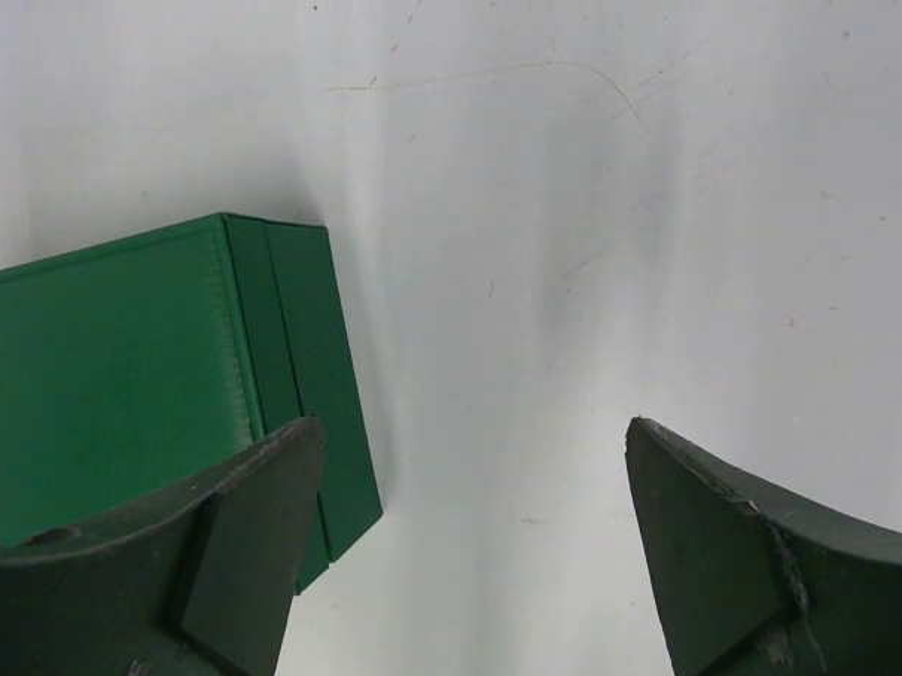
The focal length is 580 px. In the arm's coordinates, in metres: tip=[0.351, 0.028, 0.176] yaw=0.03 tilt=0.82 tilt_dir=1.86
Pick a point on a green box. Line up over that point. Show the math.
Green box: pixel (162, 349)
Spot straight below the gripper: (560, 361)
Error right in the picture ≈ -0.165 m
Error up in the picture ≈ 0.012 m
Picture right, in the arm's axes = (cos(yaw), sin(yaw)) = (cos(0.03), sin(0.03)) = (1.000, 0.030)
Picture up, in the arm's axes = (-sin(yaw), cos(yaw)) = (-0.030, 1.000)
Move = error right × picture right + error up × picture up = -0.165 × (1.000, 0.030) + 0.012 × (-0.030, 1.000) = (-0.165, 0.007) m
Goal = tip + move = (0.351, 0.028) + (-0.165, 0.007) = (0.186, 0.035) m
Length of the move = √((-0.165)² + 0.007²) = 0.165 m
Lined up already (within 0.02 m)? 0.165 ≥ 0.02, so no
